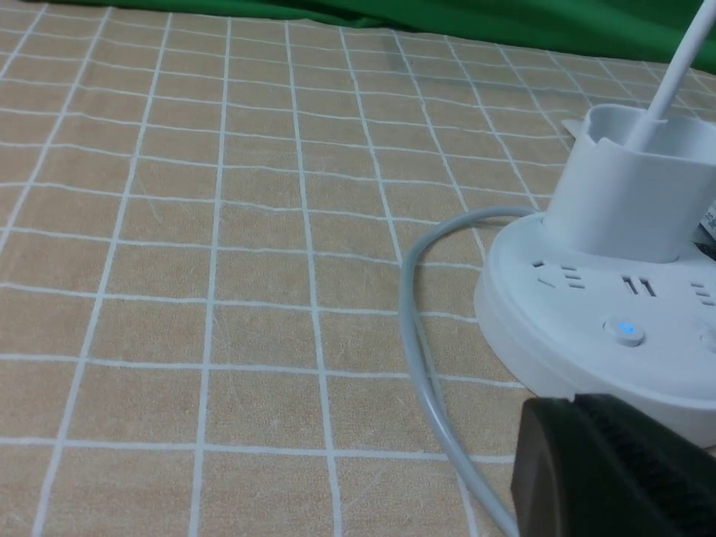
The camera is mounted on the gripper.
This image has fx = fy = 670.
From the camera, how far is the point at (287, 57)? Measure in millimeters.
Roughly 546 millimeters from the viewpoint.
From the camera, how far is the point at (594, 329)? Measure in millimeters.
Roughly 287 millimeters from the viewpoint.
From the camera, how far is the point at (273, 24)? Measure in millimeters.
Roughly 597 millimeters from the viewpoint.
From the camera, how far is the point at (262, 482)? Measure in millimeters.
Roughly 243 millimeters from the viewpoint.
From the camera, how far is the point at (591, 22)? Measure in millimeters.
Roughly 618 millimeters from the viewpoint.
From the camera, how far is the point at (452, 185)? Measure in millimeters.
Roughly 425 millimeters from the viewpoint.
